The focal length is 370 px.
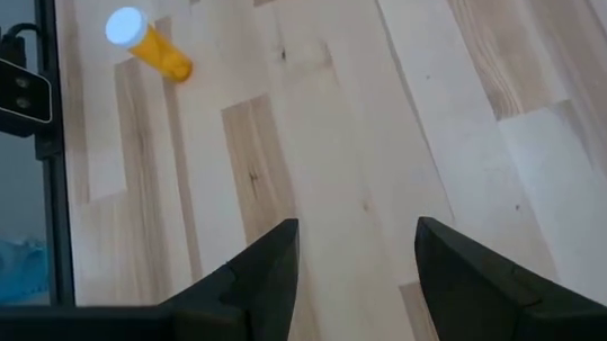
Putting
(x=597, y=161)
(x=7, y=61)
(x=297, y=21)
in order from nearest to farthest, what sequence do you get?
(x=597, y=161) < (x=297, y=21) < (x=7, y=61)

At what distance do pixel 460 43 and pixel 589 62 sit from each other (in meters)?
0.08

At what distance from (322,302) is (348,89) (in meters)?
0.14

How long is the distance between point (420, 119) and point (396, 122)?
0.01 metres

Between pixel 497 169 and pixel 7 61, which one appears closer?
pixel 497 169

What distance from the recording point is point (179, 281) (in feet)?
0.84

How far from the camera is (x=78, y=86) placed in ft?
1.05

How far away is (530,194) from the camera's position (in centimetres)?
20.4

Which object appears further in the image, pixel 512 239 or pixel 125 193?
pixel 125 193

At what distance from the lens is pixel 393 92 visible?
241 mm

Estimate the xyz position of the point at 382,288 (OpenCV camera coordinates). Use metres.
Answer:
(0.047, 0.071, 0.216)

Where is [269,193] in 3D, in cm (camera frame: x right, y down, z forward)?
(-2.2, 1.5, 25.1)

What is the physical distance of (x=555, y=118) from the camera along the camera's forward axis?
0.21m

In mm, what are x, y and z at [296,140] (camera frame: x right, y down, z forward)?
(-4, -21, 254)

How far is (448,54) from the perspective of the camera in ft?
0.77

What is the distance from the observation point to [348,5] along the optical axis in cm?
26.5

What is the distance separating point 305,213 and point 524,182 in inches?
5.27

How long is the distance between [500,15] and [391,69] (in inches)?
3.09

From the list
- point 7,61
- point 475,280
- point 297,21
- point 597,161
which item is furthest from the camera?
point 7,61

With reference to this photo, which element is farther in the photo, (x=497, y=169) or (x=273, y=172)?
(x=273, y=172)

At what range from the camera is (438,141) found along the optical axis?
0.23 meters

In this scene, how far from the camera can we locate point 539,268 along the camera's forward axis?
195 mm

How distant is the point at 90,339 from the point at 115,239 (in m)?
0.27
